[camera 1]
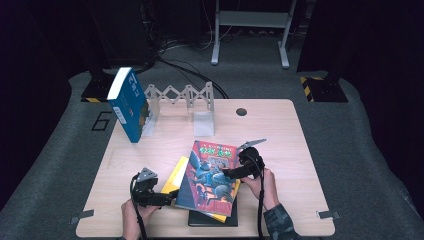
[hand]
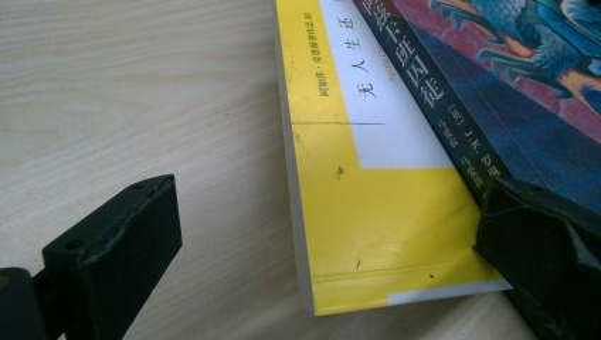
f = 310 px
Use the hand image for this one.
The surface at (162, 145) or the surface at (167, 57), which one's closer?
The surface at (162, 145) is the nearer one.

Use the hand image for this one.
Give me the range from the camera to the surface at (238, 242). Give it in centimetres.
Approximately 13.1 cm.

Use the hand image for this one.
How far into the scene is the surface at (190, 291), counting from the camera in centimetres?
I'd estimate 11.8 cm.

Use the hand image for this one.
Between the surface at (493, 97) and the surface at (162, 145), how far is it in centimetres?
Around 13.9 cm, point to point.

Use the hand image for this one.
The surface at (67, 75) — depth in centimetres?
Depth: 14.9 cm.

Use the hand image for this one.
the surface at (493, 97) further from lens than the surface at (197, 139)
no

